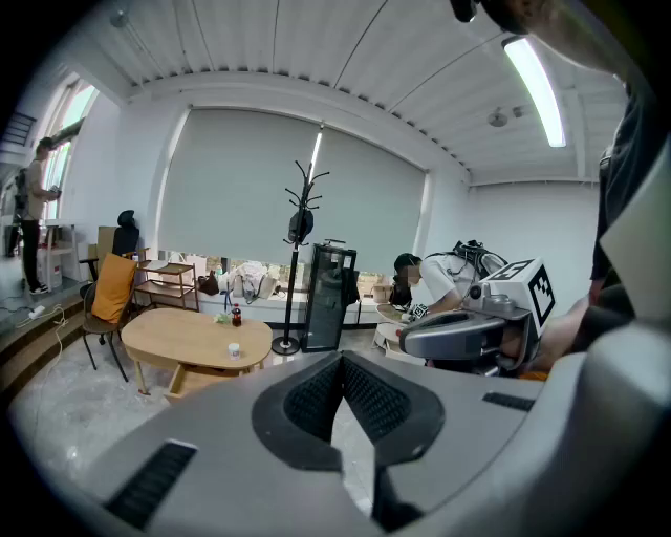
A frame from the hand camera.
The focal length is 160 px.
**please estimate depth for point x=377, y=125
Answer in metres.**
1.580 metres

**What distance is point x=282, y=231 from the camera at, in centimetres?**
176.9 centimetres

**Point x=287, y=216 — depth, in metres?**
1.750 metres

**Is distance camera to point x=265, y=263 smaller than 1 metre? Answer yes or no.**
no

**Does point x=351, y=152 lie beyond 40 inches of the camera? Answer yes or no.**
yes

